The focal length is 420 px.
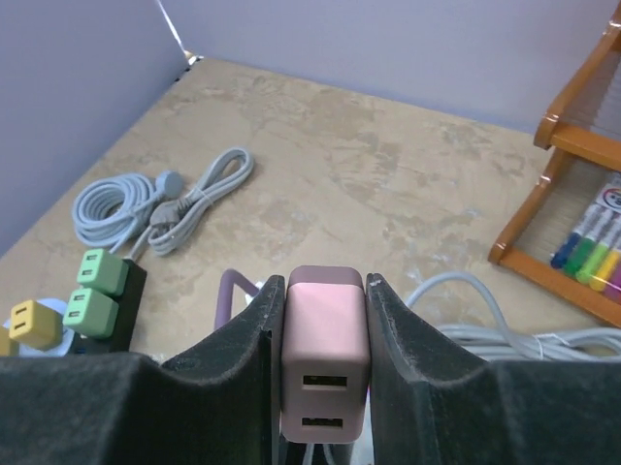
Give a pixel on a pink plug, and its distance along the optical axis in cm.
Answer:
(324, 350), 11.1 cm

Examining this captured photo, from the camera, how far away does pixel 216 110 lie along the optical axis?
684 mm

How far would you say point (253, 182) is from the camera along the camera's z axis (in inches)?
22.74

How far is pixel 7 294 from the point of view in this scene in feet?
1.882

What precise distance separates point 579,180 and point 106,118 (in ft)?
2.338

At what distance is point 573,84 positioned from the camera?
0.311 meters

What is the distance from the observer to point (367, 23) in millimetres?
524

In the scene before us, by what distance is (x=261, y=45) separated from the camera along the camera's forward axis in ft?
2.217

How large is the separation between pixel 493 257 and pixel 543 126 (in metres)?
0.145

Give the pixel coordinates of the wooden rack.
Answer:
(583, 127)

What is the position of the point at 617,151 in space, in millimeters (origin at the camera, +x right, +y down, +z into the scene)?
(221, -58, 290)

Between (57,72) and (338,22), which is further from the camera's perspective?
(57,72)

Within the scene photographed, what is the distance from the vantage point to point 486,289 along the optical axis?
1.343ft

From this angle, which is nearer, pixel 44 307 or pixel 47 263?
pixel 44 307

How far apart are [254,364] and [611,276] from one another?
15.76 inches

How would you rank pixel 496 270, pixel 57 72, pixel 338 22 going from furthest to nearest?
pixel 57 72 > pixel 338 22 > pixel 496 270

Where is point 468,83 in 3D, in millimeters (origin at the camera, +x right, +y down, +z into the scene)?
(194, -183, 510)

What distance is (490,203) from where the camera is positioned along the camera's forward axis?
0.472m

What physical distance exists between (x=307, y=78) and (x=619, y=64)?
42.9 centimetres
